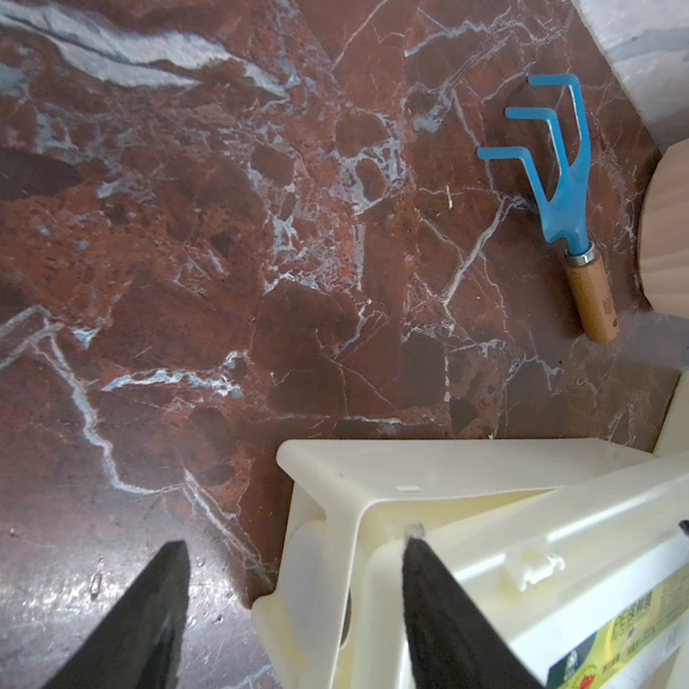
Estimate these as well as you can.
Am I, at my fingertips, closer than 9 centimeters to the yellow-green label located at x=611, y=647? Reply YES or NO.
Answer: NO.
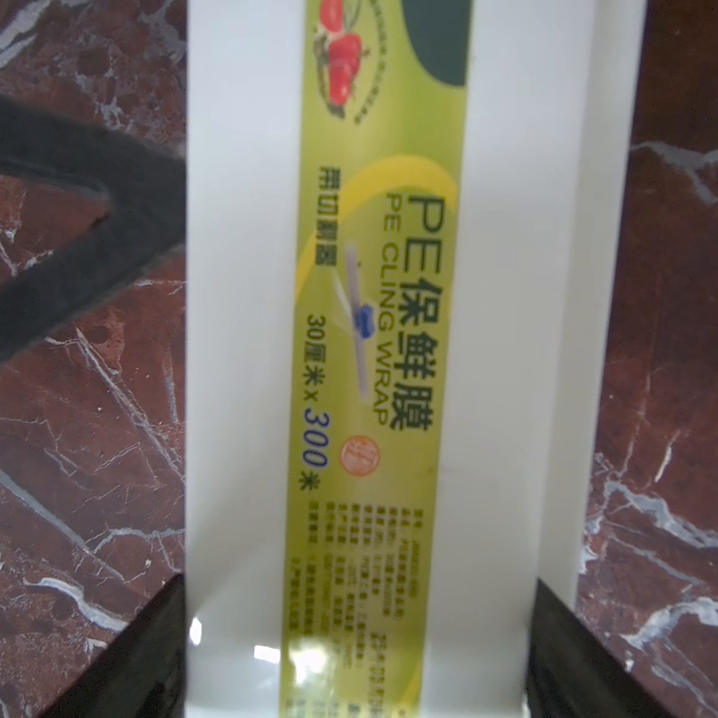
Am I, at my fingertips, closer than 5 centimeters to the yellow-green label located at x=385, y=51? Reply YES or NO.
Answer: NO.
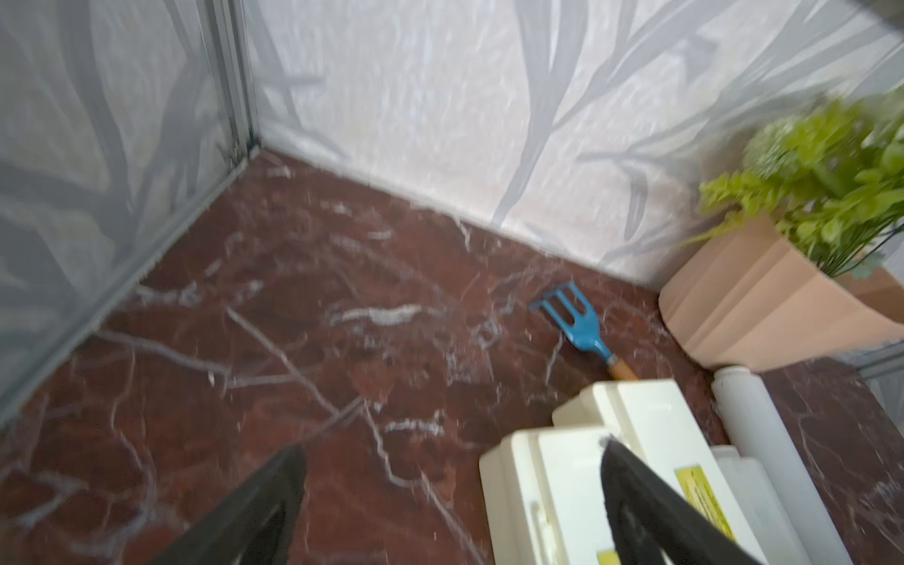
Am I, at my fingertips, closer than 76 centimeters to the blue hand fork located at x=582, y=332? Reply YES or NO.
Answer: YES.
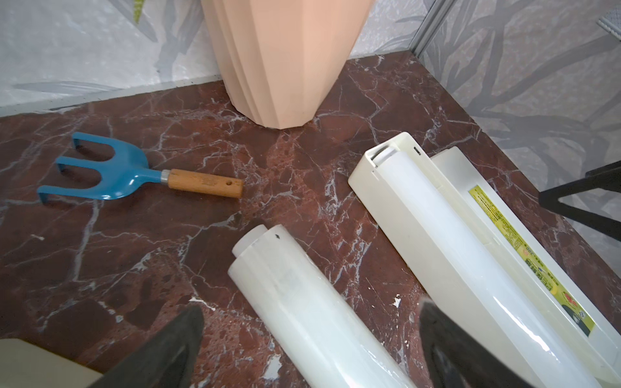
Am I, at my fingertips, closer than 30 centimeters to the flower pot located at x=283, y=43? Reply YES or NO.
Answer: YES.
